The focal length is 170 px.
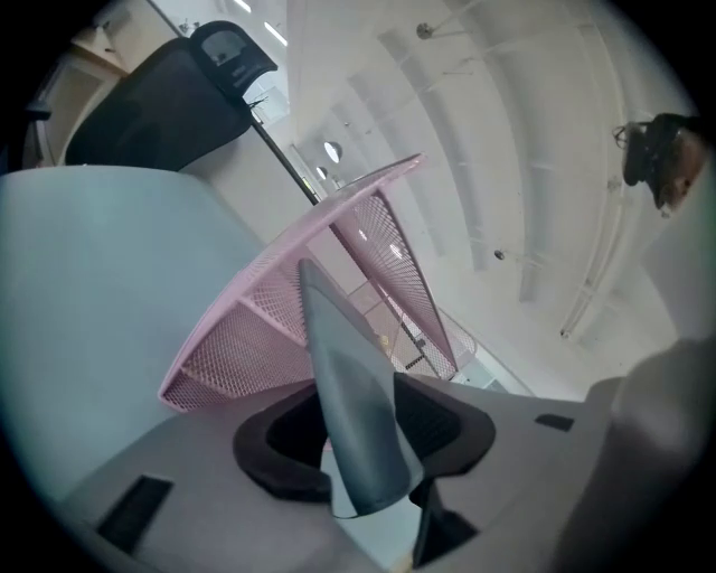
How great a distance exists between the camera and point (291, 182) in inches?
19.41

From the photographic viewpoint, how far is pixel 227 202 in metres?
0.452

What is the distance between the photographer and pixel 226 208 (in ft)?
1.424

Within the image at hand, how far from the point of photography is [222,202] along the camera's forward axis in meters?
0.425

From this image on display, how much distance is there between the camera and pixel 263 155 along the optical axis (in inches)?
16.39

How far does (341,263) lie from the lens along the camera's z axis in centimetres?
69.9

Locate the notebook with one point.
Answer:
(351, 425)
